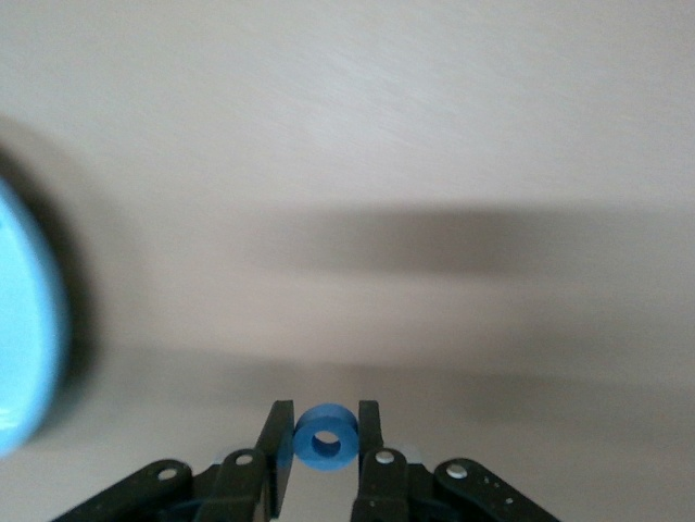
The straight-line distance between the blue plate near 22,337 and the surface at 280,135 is one hundred eighty-one millimetres.
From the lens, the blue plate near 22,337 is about two hundred twenty-seven millimetres away.
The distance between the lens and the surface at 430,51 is one hundred seventy millimetres.
